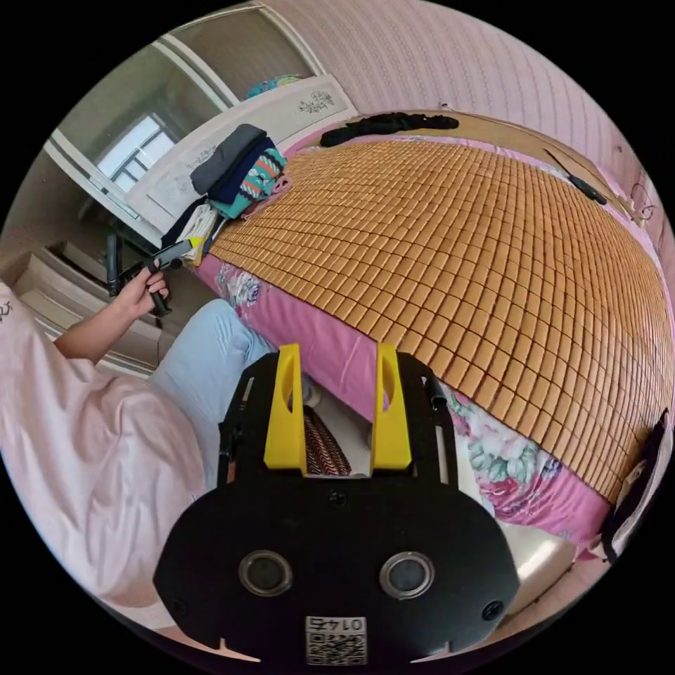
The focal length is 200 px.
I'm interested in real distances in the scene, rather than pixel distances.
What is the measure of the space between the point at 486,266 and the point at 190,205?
1185mm

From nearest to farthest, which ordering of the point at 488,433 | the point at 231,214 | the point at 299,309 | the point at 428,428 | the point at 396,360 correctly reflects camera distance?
the point at 428,428, the point at 396,360, the point at 488,433, the point at 299,309, the point at 231,214

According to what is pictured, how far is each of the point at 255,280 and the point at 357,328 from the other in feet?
1.01

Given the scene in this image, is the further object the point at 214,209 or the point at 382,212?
the point at 214,209

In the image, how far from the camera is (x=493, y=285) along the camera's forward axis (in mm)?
233

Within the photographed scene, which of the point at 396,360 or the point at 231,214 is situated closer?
the point at 396,360

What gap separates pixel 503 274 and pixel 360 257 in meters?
0.25

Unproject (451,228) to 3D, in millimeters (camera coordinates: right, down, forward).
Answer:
(212, -218, 297)

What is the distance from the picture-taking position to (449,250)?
282mm

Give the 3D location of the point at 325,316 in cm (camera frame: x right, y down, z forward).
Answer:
(-2.4, -4.9, 33.0)

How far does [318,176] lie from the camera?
562mm

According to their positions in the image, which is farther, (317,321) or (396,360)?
(317,321)

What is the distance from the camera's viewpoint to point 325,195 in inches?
19.31

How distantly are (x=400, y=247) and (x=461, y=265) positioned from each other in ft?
0.37

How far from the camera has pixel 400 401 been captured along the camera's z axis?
7.8 cm

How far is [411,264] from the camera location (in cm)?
30.0

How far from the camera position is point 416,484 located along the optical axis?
0.150 feet

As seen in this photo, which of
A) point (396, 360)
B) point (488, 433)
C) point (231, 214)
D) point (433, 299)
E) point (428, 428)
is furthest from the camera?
point (231, 214)

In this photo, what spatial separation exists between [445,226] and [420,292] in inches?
6.73

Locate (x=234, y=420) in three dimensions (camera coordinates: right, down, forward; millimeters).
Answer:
(-43, 31, 70)

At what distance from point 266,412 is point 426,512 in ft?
0.22

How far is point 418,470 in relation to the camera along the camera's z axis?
54 millimetres

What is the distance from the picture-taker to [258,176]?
503 mm
